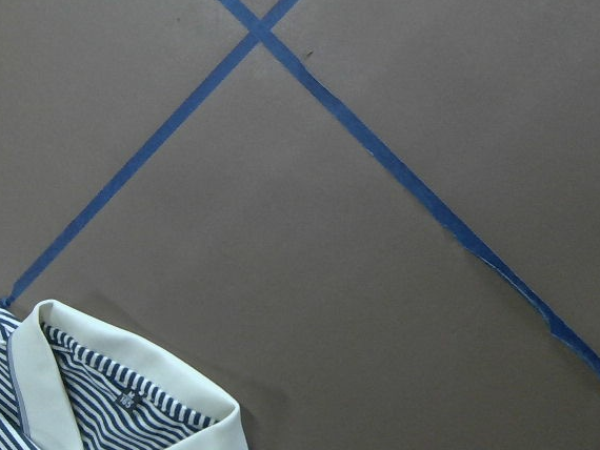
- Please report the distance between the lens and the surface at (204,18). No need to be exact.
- About 13 in.
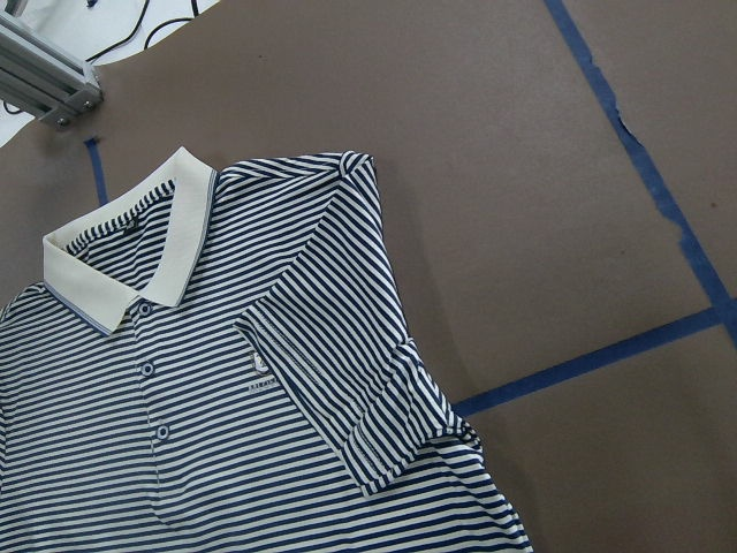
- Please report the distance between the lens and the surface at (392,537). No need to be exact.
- About 13 in.
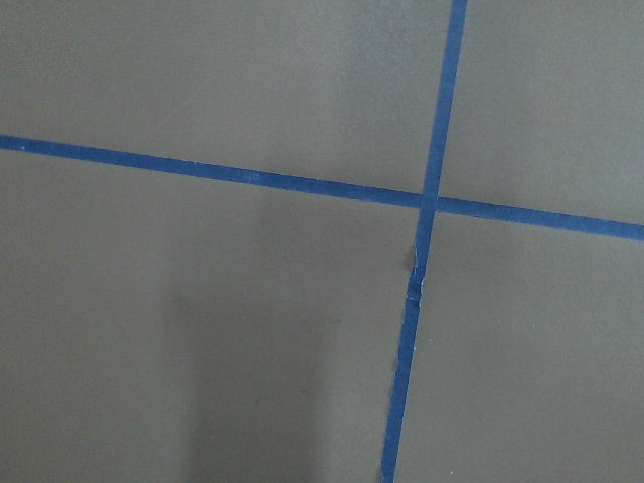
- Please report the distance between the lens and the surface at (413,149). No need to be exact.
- About 12 in.
